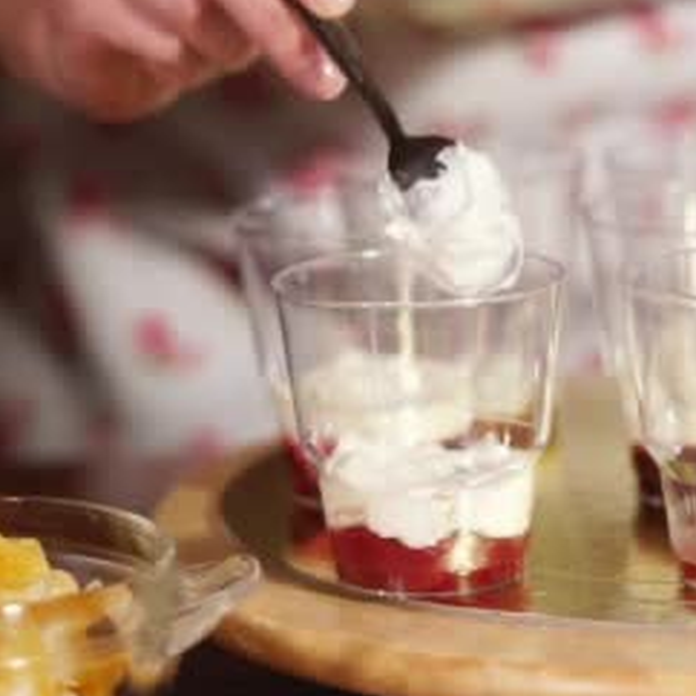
1. the white cream swirl at (x=458, y=225), width
In millimetres, please. Tell me briefly.
35 millimetres
2. Before I go further, how long is the red jelly layer at (x=427, y=562), in millimetres? Tell me briefly.
Approximately 49 millimetres.
3. What's the z-distance of the metal spoon from the camera, in millimetres? Tell me briefly.
Maybe 1087 millimetres.
4. How much distance separates the camera from the red jelly layer at (x=427, y=562), in millimetres? Tell me briefly.
Close to 1081 millimetres.
